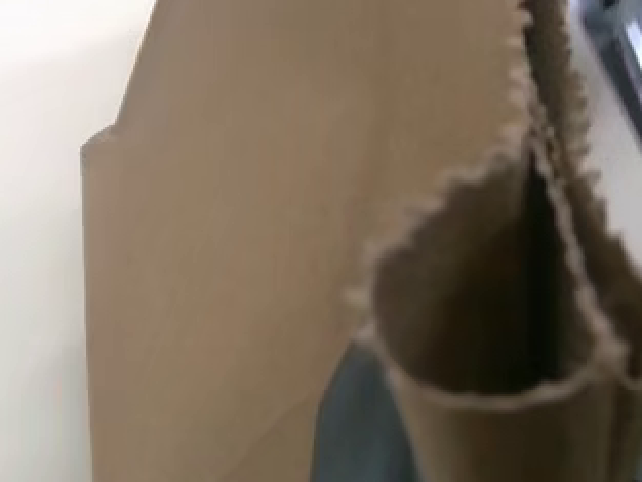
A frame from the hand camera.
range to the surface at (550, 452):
5.8 cm
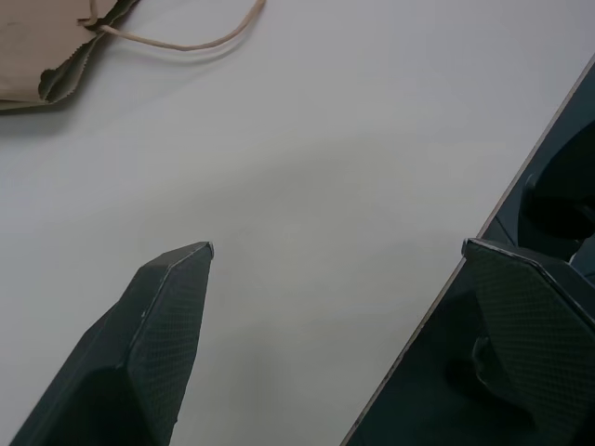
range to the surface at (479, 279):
9.2 cm
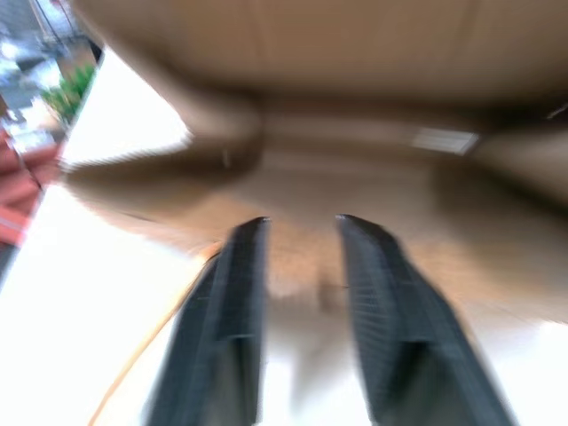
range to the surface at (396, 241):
7.7 cm
